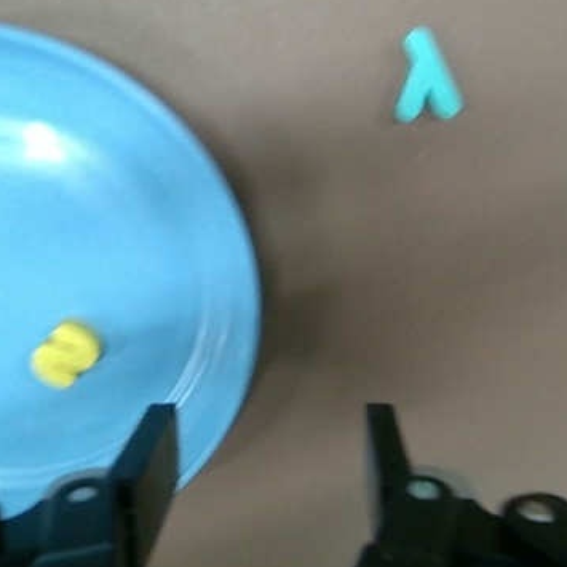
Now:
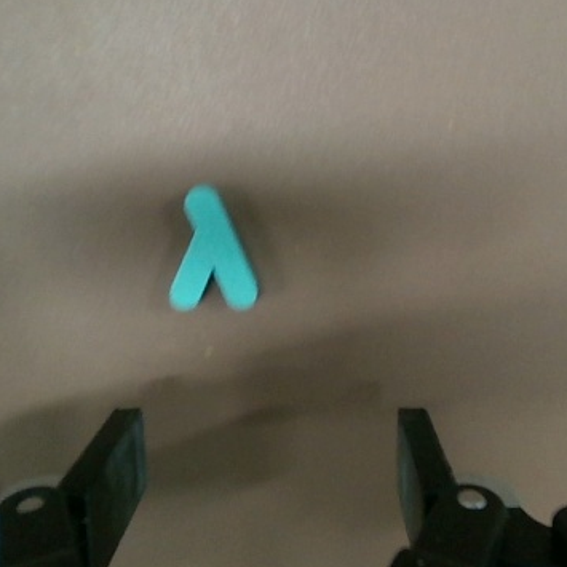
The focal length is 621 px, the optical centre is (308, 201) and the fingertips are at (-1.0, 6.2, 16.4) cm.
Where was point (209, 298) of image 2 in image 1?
[424, 112]
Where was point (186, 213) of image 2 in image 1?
[404, 48]
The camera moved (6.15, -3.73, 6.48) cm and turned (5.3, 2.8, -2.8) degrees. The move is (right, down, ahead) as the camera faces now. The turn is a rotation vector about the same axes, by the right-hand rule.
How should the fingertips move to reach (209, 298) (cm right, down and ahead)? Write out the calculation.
In image 1: (424, 112)
Lens distortion: small
With the camera's turn undone = (424, 112) rotated by (-5.3, -2.8, 2.8) degrees = (395, 175)
Shift in x = 395 − 209 = 186 px
Pixels from centre = 395 − 308 = 87 px
Depth = (focal length × move right − pixels from centre × move ahead) ÷ shift = (621 × 6.15 − 87 × 6.48) ÷ 186 = (3819.15 − 563.76) ÷ 186 = 3255.39 ÷ 186 = 17.5 cm
Right of the camera = (x − centre x) × depth ÷ focal length = (209 − 308) × 17.5 ÷ 621 = -2.8 cm
Down from the camera = (y − centre y) × depth ÷ focal length = (298 − 201) × 17.5 ÷ 621 = 2.7 cm
Offset = (right, down, depth) − fingertips = (-2.8, 2.7, 17.5) − (-1.0, 6.2, 16.4) = (-1.8, -3.5, 1.1) cm
Would closing now pinch that exact spot? no
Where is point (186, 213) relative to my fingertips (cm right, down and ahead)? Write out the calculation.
In image 1: (404, 48)
Lens distortion: small
With the camera's turn undone = (404, 48) rotated by (-5.3, -2.8, 2.8) degrees = (377, 113)
Shift in x = 377 − 186 = 191 px
Pixels from centre = 377 − 308 = 69 px
Depth = (focal length × move right − pixels from centre × move ahead) ÷ shift = (621 × 6.15 − 69 × 6.48) ÷ 191 = (3819.15 − 447.12) ÷ 191 = 3372.03 ÷ 191 = 17.7 cm
Right of the camera = (x − centre x) × depth ÷ focal length = (186 − 308) × 17.7 ÷ 621 = -3.5 cm
Down from the camera = (y − centre y) × depth ÷ focal length = (213 − 201) × 17.7 ÷ 621 = 0.3 cm
Offset = (right, down, depth) − fingertips = (-3.5, 0.3, 17.7) − (-1.0, 6.2, 16.4) = (-2.5, -5.9, 1.3) cm
Would closing now pinch that exact spot? no
